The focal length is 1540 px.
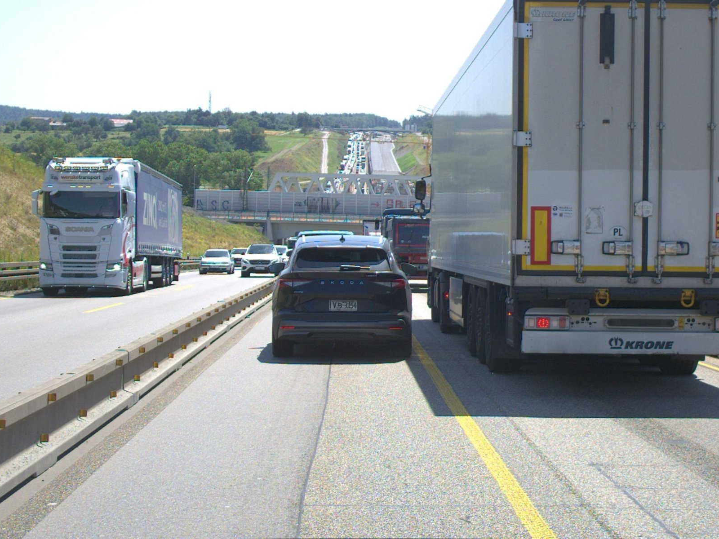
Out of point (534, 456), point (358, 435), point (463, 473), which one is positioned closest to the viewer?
point (463, 473)

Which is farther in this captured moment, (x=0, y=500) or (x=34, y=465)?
(x=34, y=465)

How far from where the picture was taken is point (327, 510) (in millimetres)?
8792

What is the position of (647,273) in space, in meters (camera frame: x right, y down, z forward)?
(2.73, 0.03, 14.55)

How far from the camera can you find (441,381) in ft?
54.6

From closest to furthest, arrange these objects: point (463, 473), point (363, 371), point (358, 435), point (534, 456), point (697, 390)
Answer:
point (463, 473) < point (534, 456) < point (358, 435) < point (697, 390) < point (363, 371)

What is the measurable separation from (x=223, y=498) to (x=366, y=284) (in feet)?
32.1

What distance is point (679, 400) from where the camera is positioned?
14.9m

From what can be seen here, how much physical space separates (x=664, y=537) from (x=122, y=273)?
37.5 meters

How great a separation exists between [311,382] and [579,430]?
14.3ft

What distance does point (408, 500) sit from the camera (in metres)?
9.00

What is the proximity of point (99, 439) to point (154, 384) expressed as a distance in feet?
9.93

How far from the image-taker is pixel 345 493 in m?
9.43

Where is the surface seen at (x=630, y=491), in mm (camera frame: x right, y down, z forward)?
(1668, 1358, 9467)

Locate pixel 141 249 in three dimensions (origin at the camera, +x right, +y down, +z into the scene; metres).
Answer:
(-6.36, -0.59, 44.96)

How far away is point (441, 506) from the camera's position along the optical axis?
876 centimetres

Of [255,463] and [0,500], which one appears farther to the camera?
[255,463]

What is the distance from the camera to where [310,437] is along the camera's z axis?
469 inches

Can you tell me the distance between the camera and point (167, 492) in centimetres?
924

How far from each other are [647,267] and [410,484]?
5649 mm

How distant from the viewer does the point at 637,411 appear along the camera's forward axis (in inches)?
552

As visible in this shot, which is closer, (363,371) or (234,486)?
(234,486)

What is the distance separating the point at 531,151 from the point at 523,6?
5.15ft
